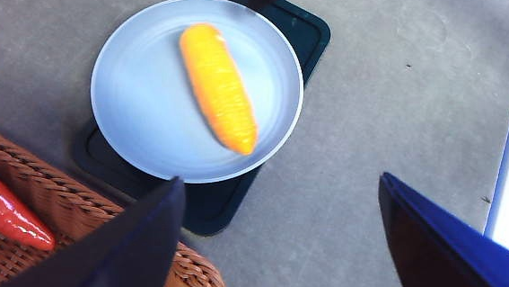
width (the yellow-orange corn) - 5 cm
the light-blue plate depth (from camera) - 41 cm
